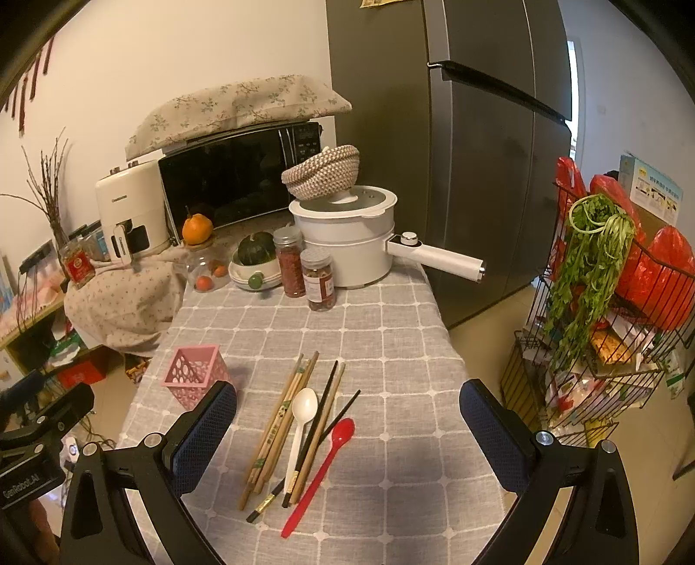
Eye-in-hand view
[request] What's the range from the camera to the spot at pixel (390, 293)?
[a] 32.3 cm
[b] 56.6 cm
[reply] b
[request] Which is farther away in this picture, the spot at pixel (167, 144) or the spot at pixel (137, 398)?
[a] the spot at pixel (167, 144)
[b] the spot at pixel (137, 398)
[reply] a
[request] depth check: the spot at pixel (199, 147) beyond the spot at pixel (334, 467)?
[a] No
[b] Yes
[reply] b
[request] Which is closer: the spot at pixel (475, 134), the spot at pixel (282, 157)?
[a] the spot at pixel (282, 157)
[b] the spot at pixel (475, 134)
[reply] b
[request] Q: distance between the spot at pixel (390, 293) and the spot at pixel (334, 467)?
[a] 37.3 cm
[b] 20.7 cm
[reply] a
